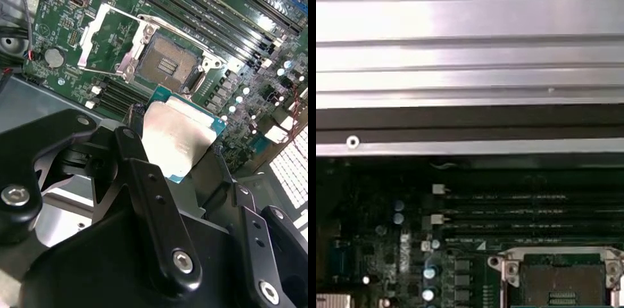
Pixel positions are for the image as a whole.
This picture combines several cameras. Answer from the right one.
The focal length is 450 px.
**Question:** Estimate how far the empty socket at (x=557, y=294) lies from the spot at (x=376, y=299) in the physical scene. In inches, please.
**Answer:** ~5.0 in

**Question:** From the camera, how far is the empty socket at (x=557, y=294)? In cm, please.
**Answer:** ~29.8 cm

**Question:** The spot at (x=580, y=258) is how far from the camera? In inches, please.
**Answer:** ~11.8 in

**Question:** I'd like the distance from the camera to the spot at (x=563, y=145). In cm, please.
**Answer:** ~16.7 cm

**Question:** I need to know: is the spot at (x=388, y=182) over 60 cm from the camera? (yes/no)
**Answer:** No

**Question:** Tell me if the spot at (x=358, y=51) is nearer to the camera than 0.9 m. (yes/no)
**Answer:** Yes

